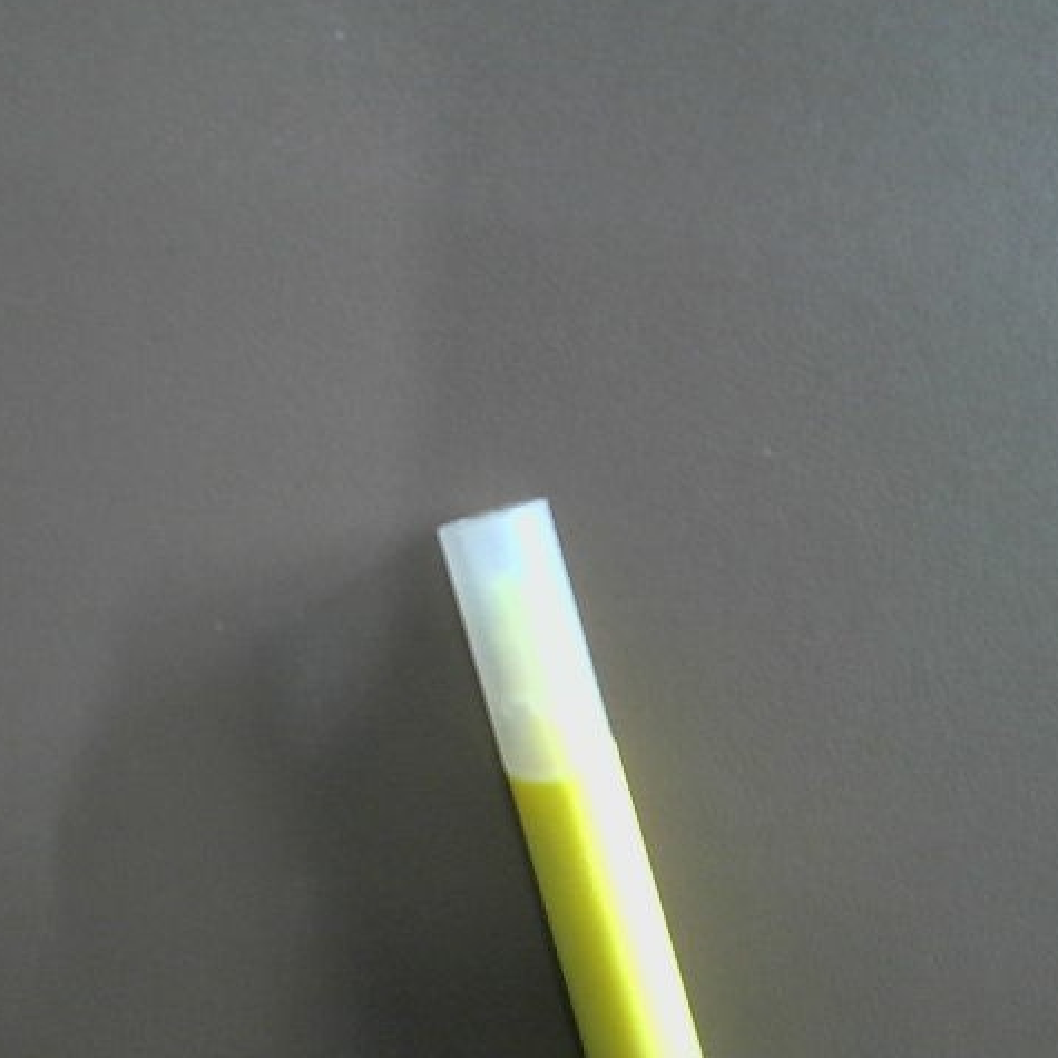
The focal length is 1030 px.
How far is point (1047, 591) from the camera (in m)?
0.146
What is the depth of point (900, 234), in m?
0.144
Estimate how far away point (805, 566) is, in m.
0.146
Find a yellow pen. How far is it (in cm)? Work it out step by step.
Location: (555, 745)
Edges: (518, 805), (623, 775)
Apparent size = √((623 − 518)² + (805 − 775)²) = 109 px
Actual size ≈ 1.5 cm
Distance = focal length × actual size ÷ apparent size = 1030 × 1.5 ÷ 109 = 14.2 cm
